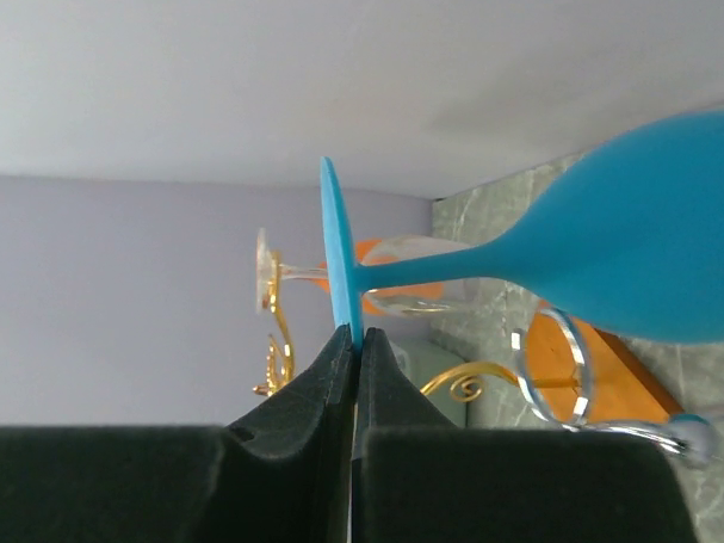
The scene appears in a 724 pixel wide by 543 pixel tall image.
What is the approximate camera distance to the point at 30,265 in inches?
34.47

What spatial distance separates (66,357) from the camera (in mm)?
893

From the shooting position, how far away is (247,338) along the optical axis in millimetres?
946

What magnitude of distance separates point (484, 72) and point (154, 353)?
29.95 inches

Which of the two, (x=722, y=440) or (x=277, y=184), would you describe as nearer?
(x=722, y=440)

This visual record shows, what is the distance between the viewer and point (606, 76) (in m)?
0.376

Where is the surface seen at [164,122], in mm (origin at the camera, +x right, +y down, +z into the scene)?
(-211, -159, 557)

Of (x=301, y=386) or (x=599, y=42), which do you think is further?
(x=599, y=42)

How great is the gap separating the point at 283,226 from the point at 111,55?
575mm

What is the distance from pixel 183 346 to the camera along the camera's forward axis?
92.6cm

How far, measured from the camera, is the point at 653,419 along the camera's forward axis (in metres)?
0.430

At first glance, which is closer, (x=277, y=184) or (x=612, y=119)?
(x=612, y=119)

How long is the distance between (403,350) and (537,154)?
1.226 ft

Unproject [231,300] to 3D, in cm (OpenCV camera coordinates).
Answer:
(-23.3, 5.1, 94.0)

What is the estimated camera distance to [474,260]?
14.1 centimetres

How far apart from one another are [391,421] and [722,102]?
1.490 ft

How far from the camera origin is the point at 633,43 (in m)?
0.321
